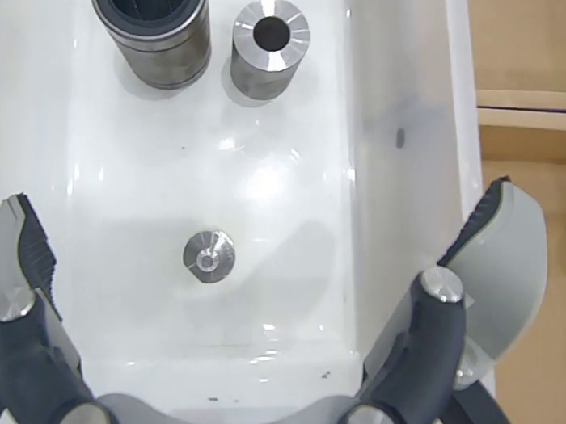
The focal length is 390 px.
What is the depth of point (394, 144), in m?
0.193
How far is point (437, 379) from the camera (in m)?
0.070
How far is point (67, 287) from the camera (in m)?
0.222
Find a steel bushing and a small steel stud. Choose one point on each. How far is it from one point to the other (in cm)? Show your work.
Steel bushing: pixel (269, 47), depth ~ 19.5 cm
Small steel stud: pixel (209, 256), depth ~ 17.9 cm
Offset in the image plane ~ 10.6 cm
Depth offset = 19.5 - 17.9 = 1.6 cm
Straight-line distance = sqrt(offset in the image plane**2 + depth offset**2) = sqrt(10.6**2 + 1.6**2) = 10.7 cm
